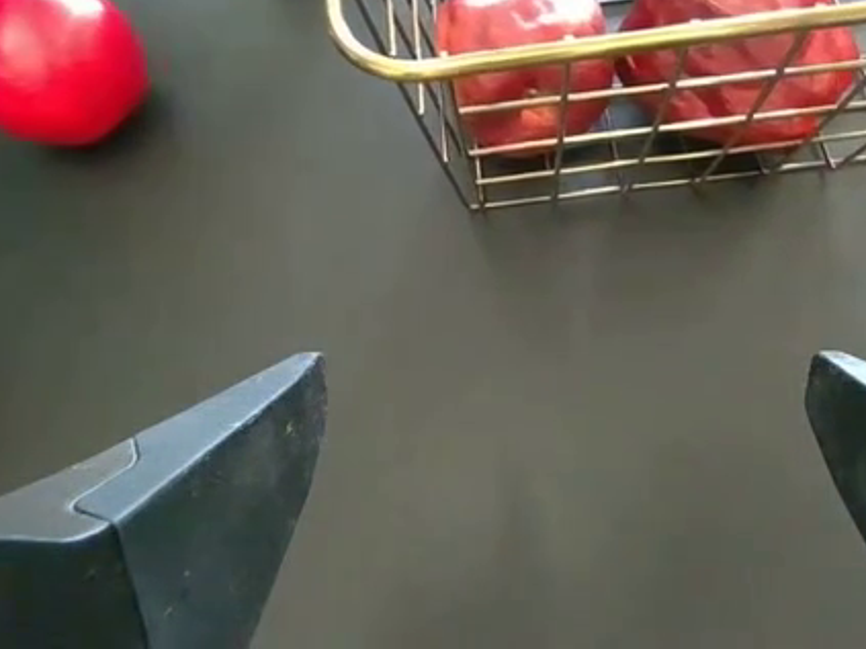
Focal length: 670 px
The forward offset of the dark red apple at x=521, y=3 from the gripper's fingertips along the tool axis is 6 in.
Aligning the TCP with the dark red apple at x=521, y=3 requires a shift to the left.
